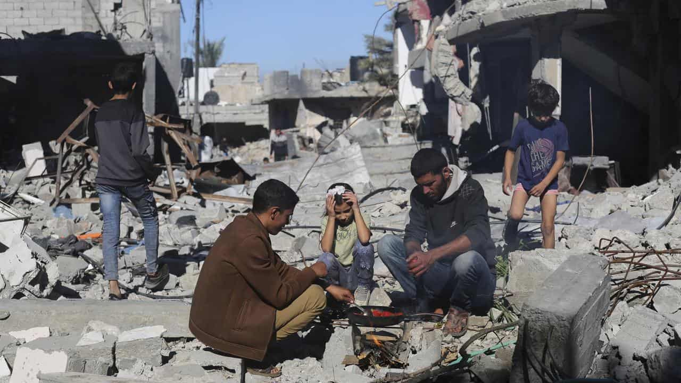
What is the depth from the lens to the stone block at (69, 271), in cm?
602.3
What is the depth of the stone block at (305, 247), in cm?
703.9
